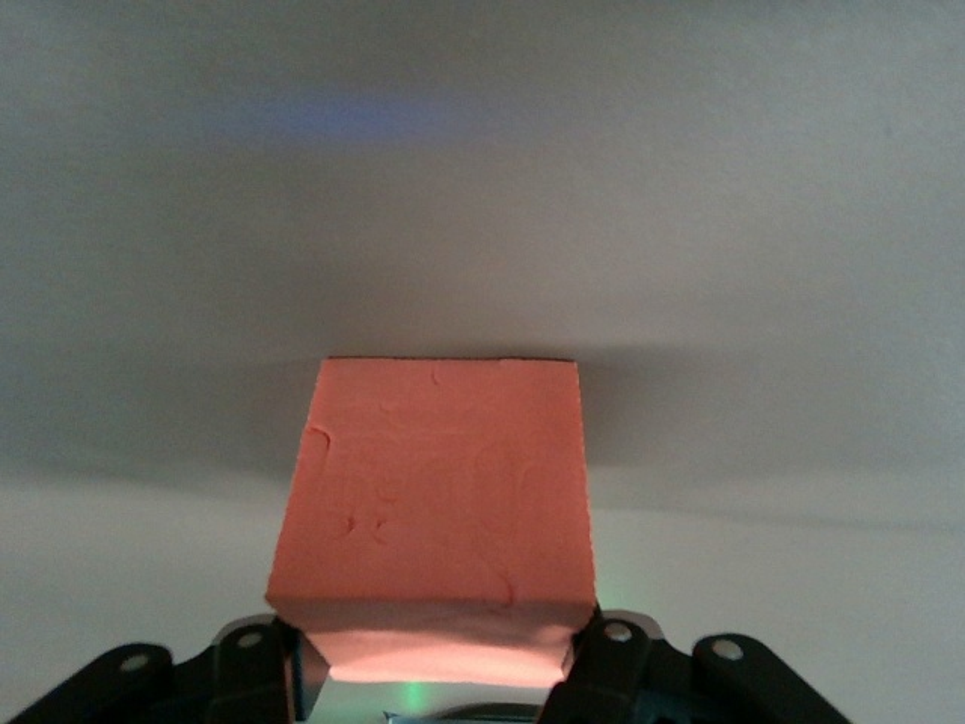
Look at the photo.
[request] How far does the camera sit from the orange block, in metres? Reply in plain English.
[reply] Approximately 0.108 m.
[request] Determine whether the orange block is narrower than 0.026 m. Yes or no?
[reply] No
